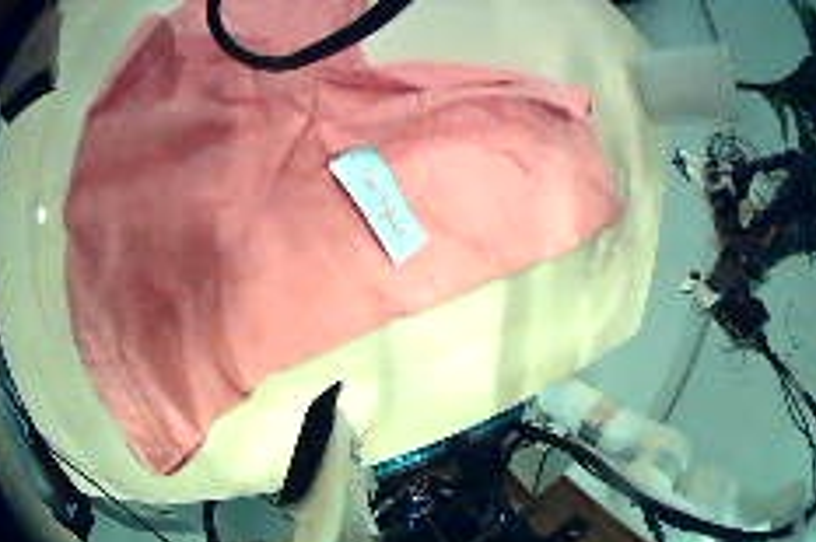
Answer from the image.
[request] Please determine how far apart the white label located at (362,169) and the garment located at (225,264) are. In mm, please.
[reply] 114 mm
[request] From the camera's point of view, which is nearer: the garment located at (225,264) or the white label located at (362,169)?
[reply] the garment
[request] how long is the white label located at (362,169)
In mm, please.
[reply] 92 mm
